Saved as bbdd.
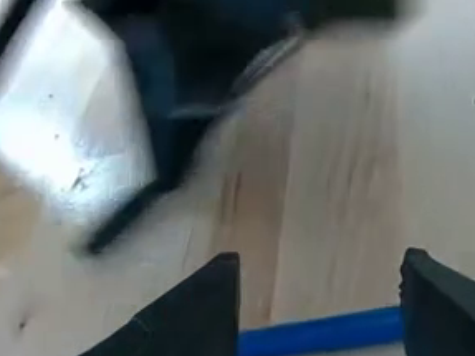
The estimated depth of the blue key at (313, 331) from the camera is 6.3 inches.
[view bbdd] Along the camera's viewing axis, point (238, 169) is 8.8 inches out.
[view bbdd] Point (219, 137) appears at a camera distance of 9.6 inches.
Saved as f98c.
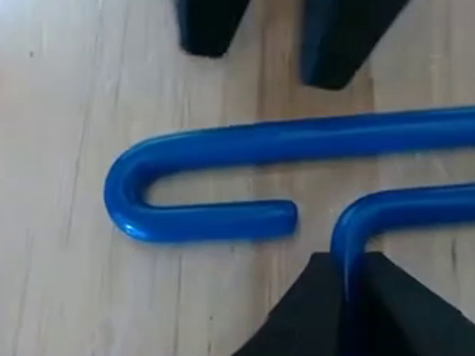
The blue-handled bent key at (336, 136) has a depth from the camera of 4.1 inches.
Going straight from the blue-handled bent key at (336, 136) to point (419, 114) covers 0.7 inches.
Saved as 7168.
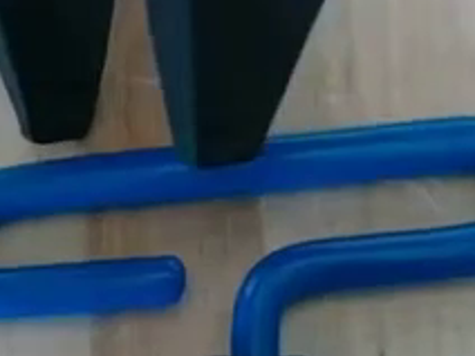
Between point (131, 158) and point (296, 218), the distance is 1.1 inches.
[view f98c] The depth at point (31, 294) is 4.4 inches.
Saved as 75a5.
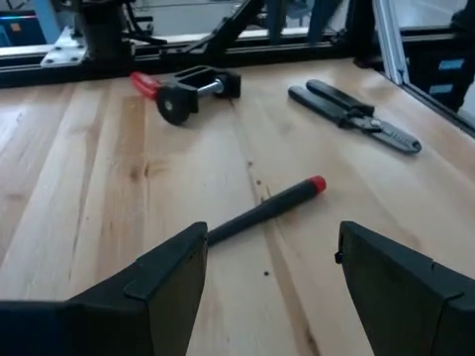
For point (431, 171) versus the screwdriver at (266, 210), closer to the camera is the screwdriver at (266, 210).
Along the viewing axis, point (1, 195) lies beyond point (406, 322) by 7.4 inches.
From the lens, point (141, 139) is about 12.4 inches away.
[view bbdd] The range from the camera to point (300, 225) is 7.5 inches.
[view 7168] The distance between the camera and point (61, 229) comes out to 4.4 inches.
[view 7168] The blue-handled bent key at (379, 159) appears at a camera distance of 4.3 inches.
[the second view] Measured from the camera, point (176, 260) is 4.2 inches away.
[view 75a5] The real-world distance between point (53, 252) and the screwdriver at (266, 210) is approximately 5.7 inches.
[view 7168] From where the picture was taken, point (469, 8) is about 4.8 inches away.
